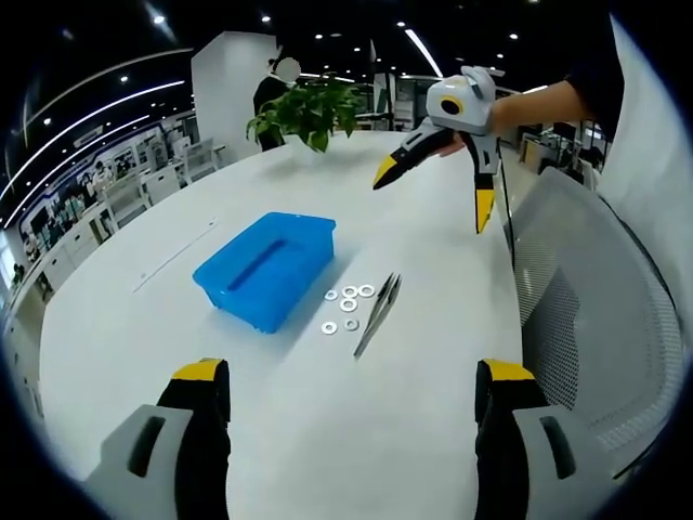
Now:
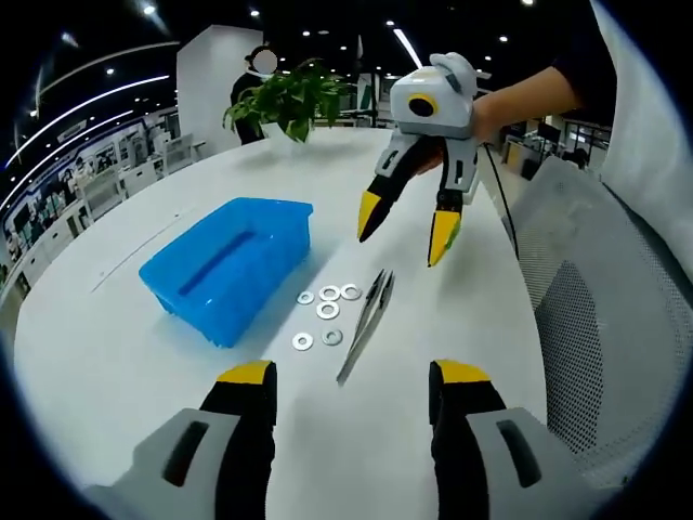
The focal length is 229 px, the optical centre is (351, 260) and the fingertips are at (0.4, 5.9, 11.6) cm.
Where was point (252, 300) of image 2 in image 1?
[290, 297]
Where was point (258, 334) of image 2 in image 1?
[294, 322]
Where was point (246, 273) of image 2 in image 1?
[285, 275]
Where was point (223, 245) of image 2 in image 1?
[261, 251]
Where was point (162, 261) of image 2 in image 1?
[213, 265]
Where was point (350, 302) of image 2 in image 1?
[365, 299]
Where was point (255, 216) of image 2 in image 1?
[286, 228]
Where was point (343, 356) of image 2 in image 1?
[358, 339]
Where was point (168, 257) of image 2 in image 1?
[218, 262]
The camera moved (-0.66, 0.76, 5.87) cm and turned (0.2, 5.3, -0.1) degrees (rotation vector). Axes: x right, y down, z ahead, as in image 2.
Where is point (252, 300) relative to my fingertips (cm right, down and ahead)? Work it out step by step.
Same point in image 1: (290, 297)
Lens distortion: too large to triangulate
Estimated depth ≈ 17.7 cm
Right of the camera ≈ -8.3 cm
Down from the camera ≈ 3.3 cm
From the fingertips = (right, down, depth) - fingertips = (-8.3, 3.3, 17.7) - (0.4, 5.9, 11.6) = (-8.7, -2.6, 6.1) cm
If I closed now, would that point be between the fingertips? no
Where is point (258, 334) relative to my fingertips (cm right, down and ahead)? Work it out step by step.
Same point in image 1: (294, 322)
Lens distortion: too large to triangulate
Estimated depth ≈ 17.1 cm
Right of the camera ≈ -7.7 cm
Down from the camera ≈ 6.1 cm
From the fingertips = (right, down, depth) - fingertips = (-7.7, 6.1, 17.1) - (0.4, 5.9, 11.6) = (-8.1, 0.2, 5.5) cm
If I closed now, would that point be between the fingertips? no
